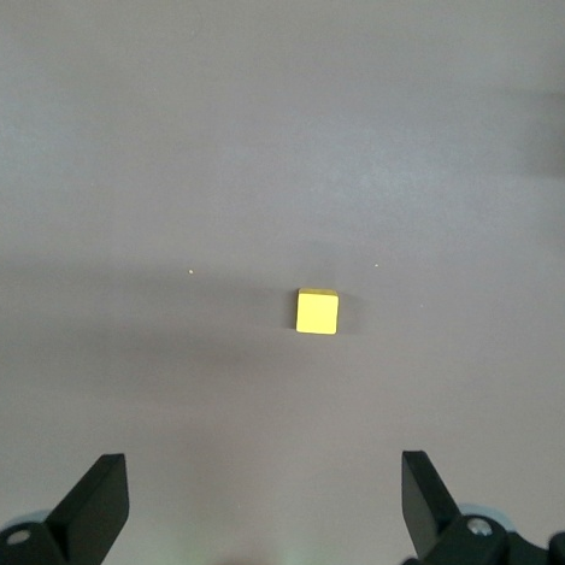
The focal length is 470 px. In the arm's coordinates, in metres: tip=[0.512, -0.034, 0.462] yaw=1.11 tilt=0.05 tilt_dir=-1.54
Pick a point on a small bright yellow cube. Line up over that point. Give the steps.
Small bright yellow cube: pixel (318, 304)
Going straight down, the gripper lands at: (299, 291)
Offset right in the picture: about 0.023 m
Offset up in the picture: about -0.015 m
Picture right, in the arm's axes = (cos(yaw), sin(yaw)) = (cos(1.11), sin(1.11)) = (0.445, 0.896)
Picture up, in the arm's axes = (-sin(yaw), cos(yaw)) = (-0.896, 0.445)
Move = offset right * picture right + offset up * picture up = 0.023 * (0.445, 0.896) + (-0.015) * (-0.896, 0.445) = (0.024, 0.014) m
Target = tip + move = (0.512, -0.034) + (0.024, 0.014) = (0.536, -0.020) m
Length of the move = sqrt(0.024^2 + 0.014^2) = 0.028 m
Lined up before moving (within 0.02 m)? 0.028 >= 0.02, so no
